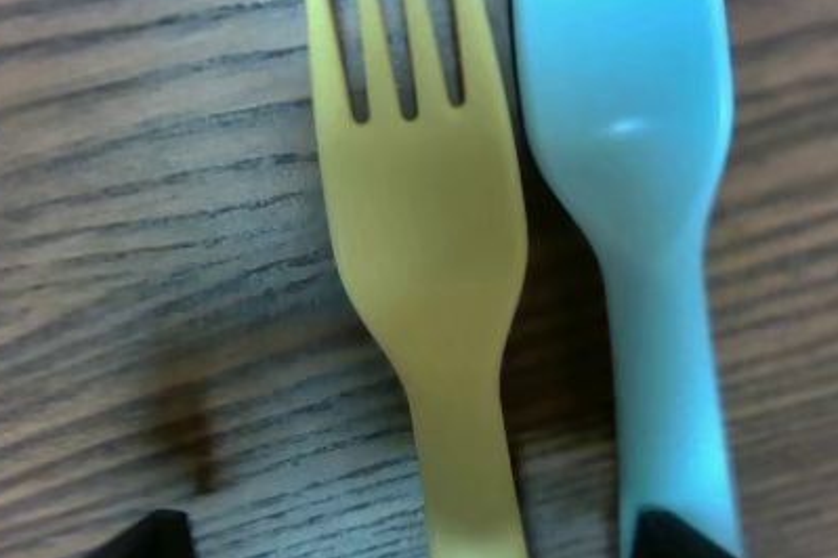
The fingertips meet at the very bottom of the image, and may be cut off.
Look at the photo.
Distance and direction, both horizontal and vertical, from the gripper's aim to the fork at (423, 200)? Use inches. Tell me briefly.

Translate 0.1 inches to the right and 1.8 inches up.

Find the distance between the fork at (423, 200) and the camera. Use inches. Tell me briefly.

3.5 inches.

